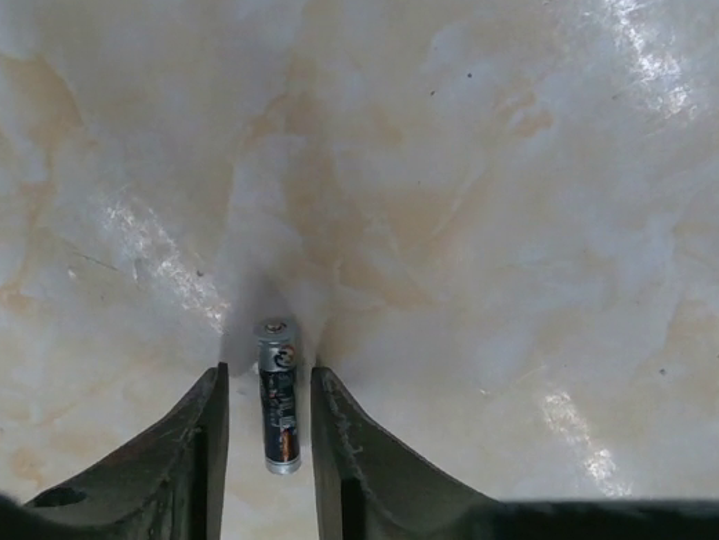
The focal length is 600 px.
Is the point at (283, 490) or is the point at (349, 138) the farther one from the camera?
the point at (283, 490)
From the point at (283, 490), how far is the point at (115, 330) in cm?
roughly 6.6 centimetres
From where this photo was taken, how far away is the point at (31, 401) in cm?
The depth is 15.6 centimetres.
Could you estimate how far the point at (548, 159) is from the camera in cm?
12.5 centimetres from the camera.
